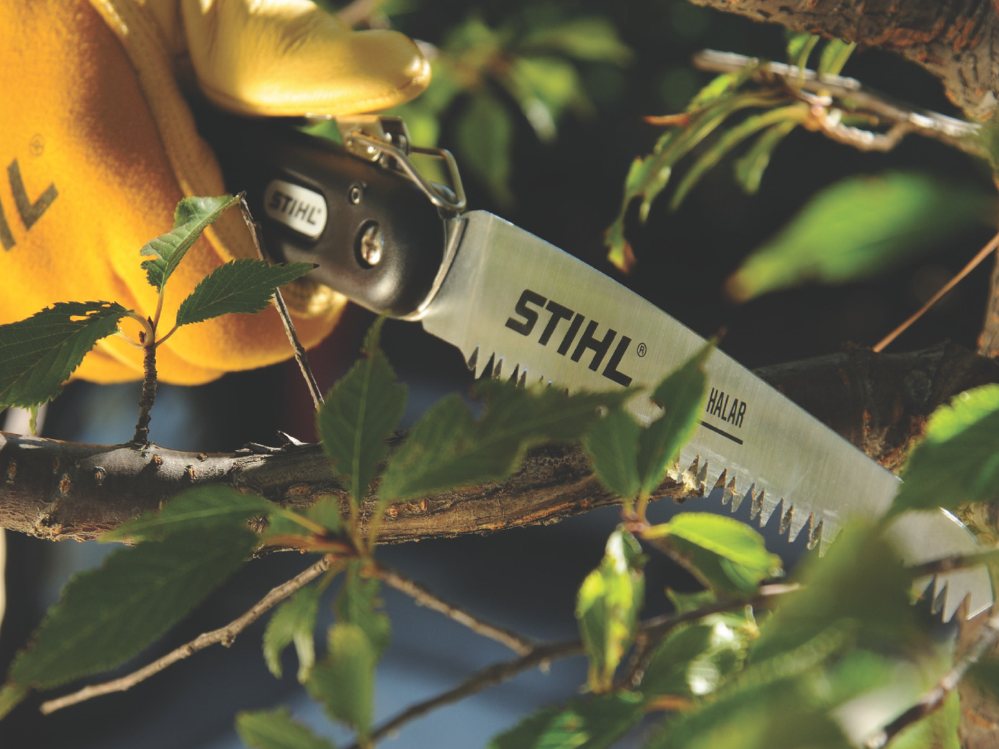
Estimate the camera's range to the folding pruning saw.
Answer:
About 10.1 in
what depth is the small twig at x=854, y=98 at
Answer:
About 11.9 in
Tell me if the surface at x=429, y=286 is farther away than the surface at x=84, y=639.
Answer:
Yes
Which is the more distant of the surface at x=72, y=618 and the surface at x=80, y=474?
Answer:
The surface at x=80, y=474
